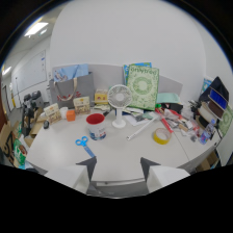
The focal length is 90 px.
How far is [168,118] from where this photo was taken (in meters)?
0.494

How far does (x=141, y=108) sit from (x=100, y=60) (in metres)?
0.454

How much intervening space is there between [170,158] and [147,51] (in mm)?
702

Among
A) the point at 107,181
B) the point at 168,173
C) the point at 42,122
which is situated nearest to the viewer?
the point at 168,173

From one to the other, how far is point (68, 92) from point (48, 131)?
27.4 cm

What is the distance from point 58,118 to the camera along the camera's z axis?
0.498 metres

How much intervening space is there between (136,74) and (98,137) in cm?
45.6

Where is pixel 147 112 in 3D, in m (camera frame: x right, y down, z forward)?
(0.191, -0.027, 0.544)

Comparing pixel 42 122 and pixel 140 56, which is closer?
pixel 140 56

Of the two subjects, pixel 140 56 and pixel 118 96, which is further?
pixel 140 56

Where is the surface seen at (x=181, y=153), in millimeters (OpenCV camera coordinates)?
(294, 164, 307)

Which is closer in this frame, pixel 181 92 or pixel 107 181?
pixel 107 181

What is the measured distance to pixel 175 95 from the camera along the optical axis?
606 mm

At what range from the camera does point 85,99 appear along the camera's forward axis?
0.508 metres

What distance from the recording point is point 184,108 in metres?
0.512

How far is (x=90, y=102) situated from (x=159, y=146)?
19.80 inches

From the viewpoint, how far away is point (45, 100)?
2.530 metres

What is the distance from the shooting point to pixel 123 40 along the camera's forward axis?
0.468 meters

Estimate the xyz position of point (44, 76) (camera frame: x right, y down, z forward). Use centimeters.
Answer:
(-238.6, -134.5, 201.1)

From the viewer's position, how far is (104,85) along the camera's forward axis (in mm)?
665

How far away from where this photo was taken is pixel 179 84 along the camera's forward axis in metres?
0.660

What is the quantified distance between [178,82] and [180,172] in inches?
33.82

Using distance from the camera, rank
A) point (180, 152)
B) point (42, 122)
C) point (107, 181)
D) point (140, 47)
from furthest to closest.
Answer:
point (42, 122) > point (140, 47) > point (180, 152) > point (107, 181)
